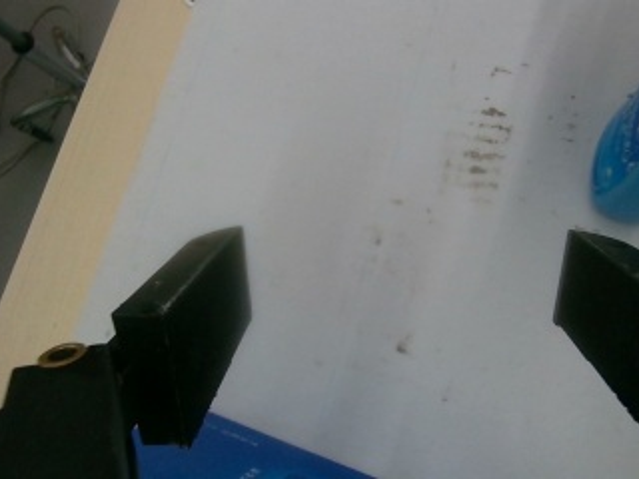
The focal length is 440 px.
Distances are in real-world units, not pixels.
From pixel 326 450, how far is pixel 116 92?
35.3 cm

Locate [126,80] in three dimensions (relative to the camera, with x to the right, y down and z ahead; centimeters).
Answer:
(-17.3, -14.4, 40.9)

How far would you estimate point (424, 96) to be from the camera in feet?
1.04

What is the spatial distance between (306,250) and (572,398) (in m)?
0.20

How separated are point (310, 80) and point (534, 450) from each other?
1.004ft

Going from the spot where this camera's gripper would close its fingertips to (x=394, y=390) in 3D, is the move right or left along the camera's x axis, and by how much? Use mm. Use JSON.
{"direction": "right", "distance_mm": 30}

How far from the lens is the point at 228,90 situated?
0.36 metres

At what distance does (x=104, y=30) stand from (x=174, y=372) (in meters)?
1.50

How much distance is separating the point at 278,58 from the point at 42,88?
1.28 meters

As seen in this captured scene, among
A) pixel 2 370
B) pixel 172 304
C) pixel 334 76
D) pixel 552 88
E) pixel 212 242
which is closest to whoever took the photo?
pixel 172 304

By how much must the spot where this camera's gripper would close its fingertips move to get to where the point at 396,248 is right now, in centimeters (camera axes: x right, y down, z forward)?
(3.5, -0.1, 19.1)

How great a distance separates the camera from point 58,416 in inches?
2.29

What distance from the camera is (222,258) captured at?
9.2 cm

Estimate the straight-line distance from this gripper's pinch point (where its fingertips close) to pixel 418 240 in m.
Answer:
0.20

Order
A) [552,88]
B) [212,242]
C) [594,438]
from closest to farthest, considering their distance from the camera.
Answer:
[212,242]
[594,438]
[552,88]

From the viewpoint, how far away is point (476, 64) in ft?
1.03

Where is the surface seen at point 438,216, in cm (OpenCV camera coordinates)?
(8.4, -1.6, 30.0)

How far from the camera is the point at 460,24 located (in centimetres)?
32.2

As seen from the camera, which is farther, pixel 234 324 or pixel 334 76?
pixel 334 76

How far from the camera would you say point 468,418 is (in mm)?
272

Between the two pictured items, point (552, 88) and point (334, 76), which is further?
point (334, 76)

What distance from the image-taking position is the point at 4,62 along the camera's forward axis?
1.39m

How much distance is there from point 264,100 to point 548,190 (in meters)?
0.22

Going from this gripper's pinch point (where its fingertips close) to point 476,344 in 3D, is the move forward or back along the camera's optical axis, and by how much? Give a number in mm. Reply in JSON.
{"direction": "forward", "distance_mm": 167}

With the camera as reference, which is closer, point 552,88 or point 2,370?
point 552,88

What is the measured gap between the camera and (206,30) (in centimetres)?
37.5

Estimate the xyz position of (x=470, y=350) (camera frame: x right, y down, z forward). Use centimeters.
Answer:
(10.0, 7.4, 27.9)
